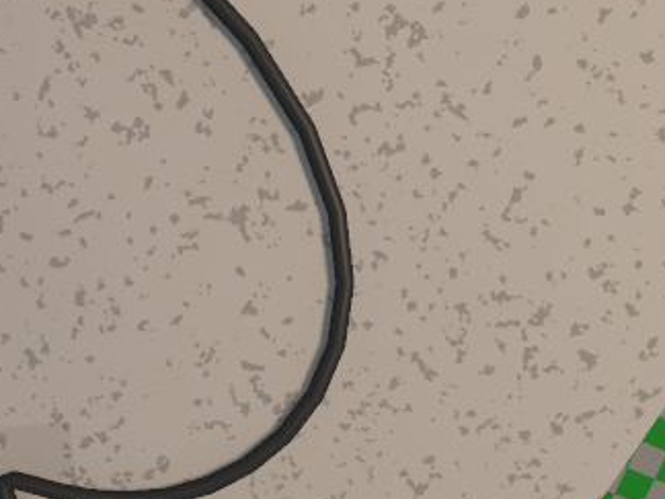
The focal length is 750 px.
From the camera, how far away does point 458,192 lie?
280 millimetres

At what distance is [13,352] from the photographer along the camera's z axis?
0.26 m

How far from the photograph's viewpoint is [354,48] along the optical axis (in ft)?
0.90

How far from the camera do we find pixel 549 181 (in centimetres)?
28.4

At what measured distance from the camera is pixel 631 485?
1.15 metres

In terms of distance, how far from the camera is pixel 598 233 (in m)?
0.29

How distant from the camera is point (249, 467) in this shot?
0.882 feet
